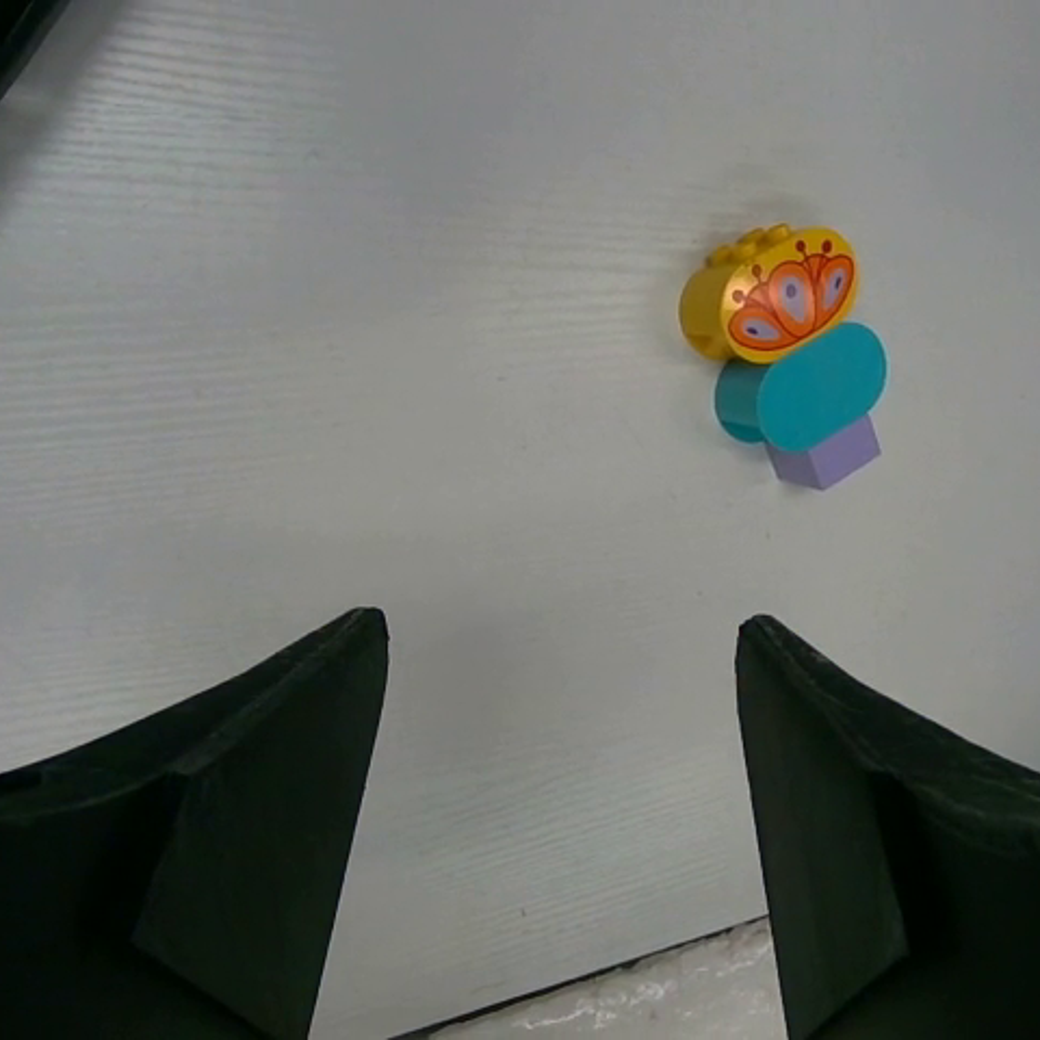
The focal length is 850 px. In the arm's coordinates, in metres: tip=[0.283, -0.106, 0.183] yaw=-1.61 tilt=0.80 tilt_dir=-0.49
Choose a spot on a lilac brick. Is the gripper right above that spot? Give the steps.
Lilac brick: at (820, 466)
Where the gripper would land: (379, 503)
Error right in the picture ≈ 0.166 m
Error up in the picture ≈ 0.011 m
Picture right, in the arm's axes = (cos(yaw), sin(yaw)) = (cos(-1.61), sin(-1.61)) = (-0.039, -0.999)
Picture up, in the arm's axes = (-sin(yaw), cos(yaw)) = (0.999, -0.039)
Move = error right × picture right + error up × picture up = 0.166 × (-0.039, -0.999) + 0.011 × (0.999, -0.039) = (0.005, -0.166) m
Target = tip + move = (0.283, -0.106) + (0.005, -0.166) = (0.288, -0.272) m
Distance to move = √(0.005² + (-0.166)²) = 0.166 m
Lined up (within 0.02 m)? 0.166 ≥ 0.02, so no
